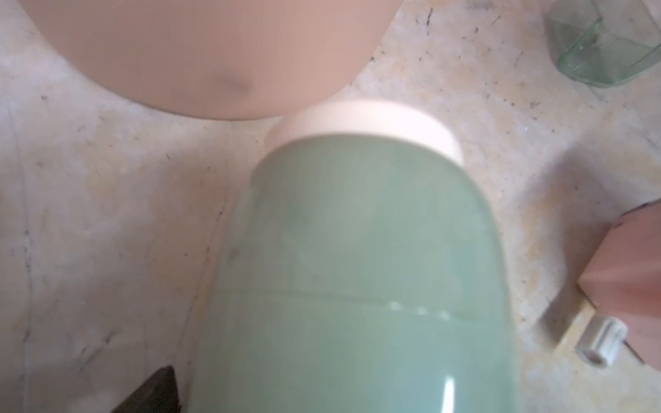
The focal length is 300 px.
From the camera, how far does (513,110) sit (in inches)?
7.89

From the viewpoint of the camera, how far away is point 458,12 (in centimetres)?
22.1

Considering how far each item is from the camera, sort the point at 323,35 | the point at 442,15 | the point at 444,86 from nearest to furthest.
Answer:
the point at 323,35 < the point at 444,86 < the point at 442,15

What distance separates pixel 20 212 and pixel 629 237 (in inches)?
10.39

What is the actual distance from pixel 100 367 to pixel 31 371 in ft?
0.065

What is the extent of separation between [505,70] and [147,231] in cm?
23.0

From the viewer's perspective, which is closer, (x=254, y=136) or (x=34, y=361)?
(x=34, y=361)

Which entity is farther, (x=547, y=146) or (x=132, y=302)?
(x=547, y=146)

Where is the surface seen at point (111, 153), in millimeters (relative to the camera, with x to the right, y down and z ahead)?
(-91, -21, 120)

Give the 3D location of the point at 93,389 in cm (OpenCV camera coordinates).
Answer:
(-7.8, 5.6, 9.3)

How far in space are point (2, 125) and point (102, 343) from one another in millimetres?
92

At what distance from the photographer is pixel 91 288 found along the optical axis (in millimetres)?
102

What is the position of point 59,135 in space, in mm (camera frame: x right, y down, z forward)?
(-111, -27, 116)

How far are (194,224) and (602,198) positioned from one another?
22.7cm

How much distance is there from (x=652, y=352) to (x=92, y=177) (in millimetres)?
253

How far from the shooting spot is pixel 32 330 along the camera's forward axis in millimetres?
93

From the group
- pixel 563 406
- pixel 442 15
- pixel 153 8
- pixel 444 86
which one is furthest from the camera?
pixel 442 15

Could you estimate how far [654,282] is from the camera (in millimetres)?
134

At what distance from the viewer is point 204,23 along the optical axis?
0.304 feet

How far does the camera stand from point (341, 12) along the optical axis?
0.111 m

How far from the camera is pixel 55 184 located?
0.361 feet

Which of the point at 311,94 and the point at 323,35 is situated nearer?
the point at 323,35

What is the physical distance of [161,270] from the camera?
0.364 ft
